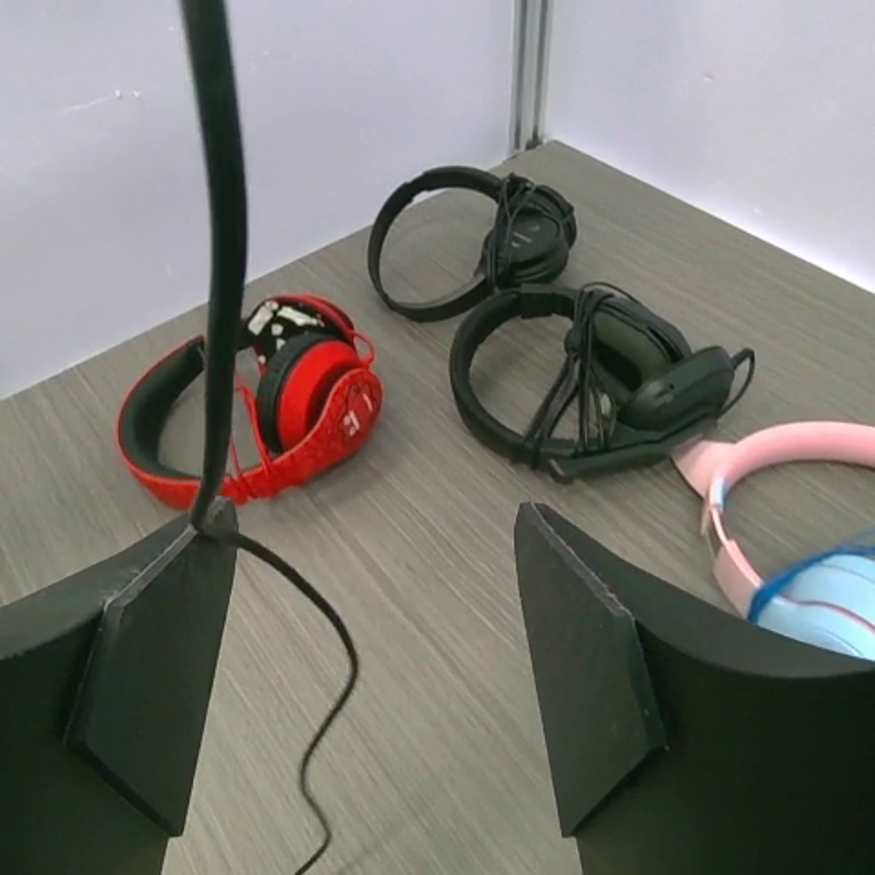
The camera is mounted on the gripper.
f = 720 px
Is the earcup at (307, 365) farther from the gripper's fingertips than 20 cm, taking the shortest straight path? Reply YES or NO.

YES

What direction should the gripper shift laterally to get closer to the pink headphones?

right

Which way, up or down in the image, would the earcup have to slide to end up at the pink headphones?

down

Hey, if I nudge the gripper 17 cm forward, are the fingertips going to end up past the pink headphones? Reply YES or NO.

YES

